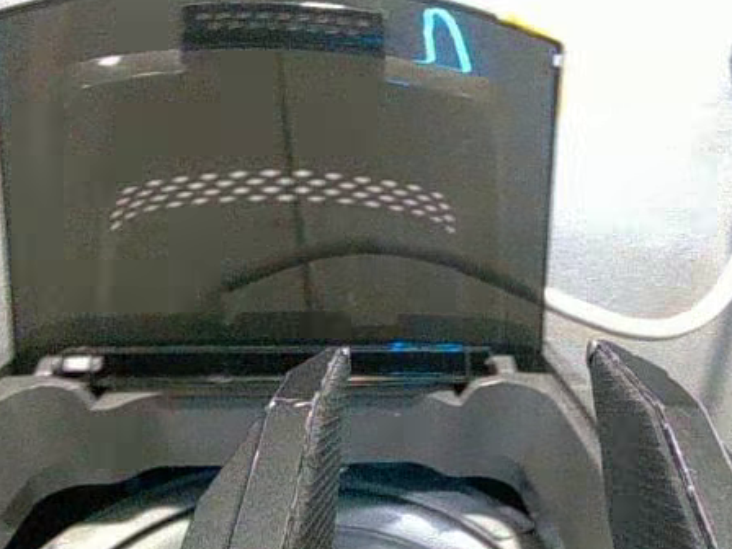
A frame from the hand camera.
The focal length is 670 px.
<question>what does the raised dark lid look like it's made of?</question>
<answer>tinted clear plastic</answer>
<question>Looking at this photo, what's the depth of the white hose @ (726, 280)? Answer in a sentence.</question>
<answer>From the viewpoint of this photo, the white hose @ (726, 280) is 599mm away.</answer>
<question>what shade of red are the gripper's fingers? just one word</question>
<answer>black</answer>
<question>For pixel (376, 85) and pixel (647, 5), whose distance to the camera is larger? Answer in a sentence.</question>
<answer>Between pixel (376, 85) and pixel (647, 5), the object deeper in the scene is pixel (647, 5).</answer>
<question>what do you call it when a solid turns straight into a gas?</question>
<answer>sublimation</answer>
<question>Compute the depth difference, pixel (345, 28) minus pixel (607, 456). Answer in a sentence.</question>
<answer>With pixel (607, 456) set to zero depth, pixel (345, 28) sits at 388mm.</answer>
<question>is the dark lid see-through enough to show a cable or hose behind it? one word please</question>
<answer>yes</answer>
